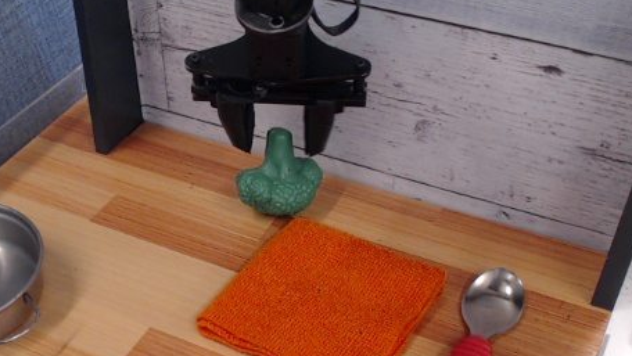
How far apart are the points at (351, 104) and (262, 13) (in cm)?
8.8
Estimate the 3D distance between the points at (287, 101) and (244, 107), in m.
0.025
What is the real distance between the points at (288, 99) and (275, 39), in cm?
5.5
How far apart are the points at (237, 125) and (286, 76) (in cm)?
5.0
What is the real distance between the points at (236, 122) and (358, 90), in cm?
7.4
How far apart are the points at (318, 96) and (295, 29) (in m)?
0.058
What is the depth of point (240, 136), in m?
0.511
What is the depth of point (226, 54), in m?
0.477
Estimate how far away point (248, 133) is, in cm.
52.3
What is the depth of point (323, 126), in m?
0.495
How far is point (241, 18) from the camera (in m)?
0.428
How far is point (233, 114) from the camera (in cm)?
49.2
